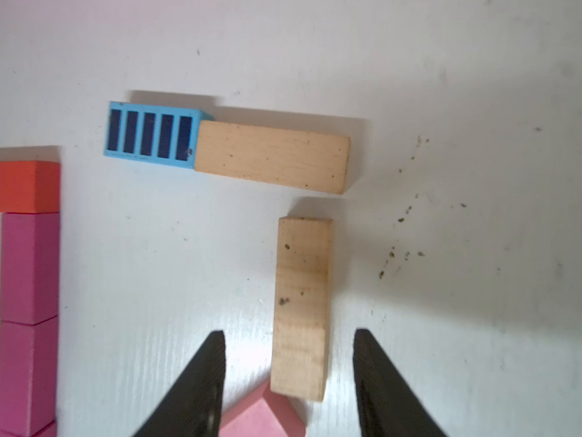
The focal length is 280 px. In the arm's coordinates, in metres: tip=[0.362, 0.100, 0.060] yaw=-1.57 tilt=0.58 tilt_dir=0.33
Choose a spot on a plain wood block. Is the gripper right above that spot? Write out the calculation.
Plain wood block: at (302, 291)
Where the gripper would land: (301, 314)
Error right in the picture: about 0.001 m
Error up in the picture: about 0.010 m
Picture right, in the arm's axes = (cos(yaw), sin(yaw)) = (cos(-1.57), sin(-1.57)) = (0.001, -1.000)
Picture up, in the arm's axes = (-sin(yaw), cos(yaw)) = (1.000, 0.001)
Move = error right * picture right + error up * picture up = 0.001 * (0.001, -1.000) + 0.010 * (1.000, 0.001) = (0.010, -0.001) m
New position = tip + move = (0.362, 0.100) + (0.010, -0.001) = (0.372, 0.099) m
Length of the move = sqrt(0.010^2 + (-0.001)^2) = 0.010 m
Lined up (within 0.02 m)? 0.010 < 0.02, so yes
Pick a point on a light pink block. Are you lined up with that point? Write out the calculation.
Light pink block: at (263, 419)
Where the gripper would land: (301, 314)
Error right in the picture: about -0.020 m
Error up in the picture: about -0.050 m
Picture right, in the arm's axes = (cos(yaw), sin(yaw)) = (cos(-1.57), sin(-1.57)) = (0.001, -1.000)
Picture up, in the arm's axes = (-sin(yaw), cos(yaw)) = (1.000, 0.001)
Move = error right * picture right + error up * picture up = -0.020 * (0.001, -1.000) + (-0.050) * (1.000, 0.001) = (-0.050, 0.020) m
New position = tip + move = (0.362, 0.100) + (-0.050, 0.020) = (0.312, 0.120) m
Length of the move = sqrt((-0.050)^2 + 0.020^2) = 0.054 m
Lined up (within 0.02 m)? 0.054 >= 0.02, so no
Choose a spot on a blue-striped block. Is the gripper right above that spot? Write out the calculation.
Blue-striped block: at (151, 133)
Where the gripper would land: (301, 314)
Error right in the picture: about -0.078 m
Error up in the picture: about 0.080 m
Picture right, in the arm's axes = (cos(yaw), sin(yaw)) = (cos(-1.57), sin(-1.57)) = (0.001, -1.000)
Picture up, in the arm's axes = (-sin(yaw), cos(yaw)) = (1.000, 0.001)
Move = error right * picture right + error up * picture up = -0.078 * (0.001, -1.000) + 0.080 * (1.000, 0.001) = (0.080, 0.078) m
New position = tip + move = (0.362, 0.100) + (0.080, 0.078) = (0.442, 0.178) m
Length of the move = sqrt(0.080^2 + 0.078^2) = 0.112 m
Lined up (within 0.02 m)? 0.112 >= 0.02, so no
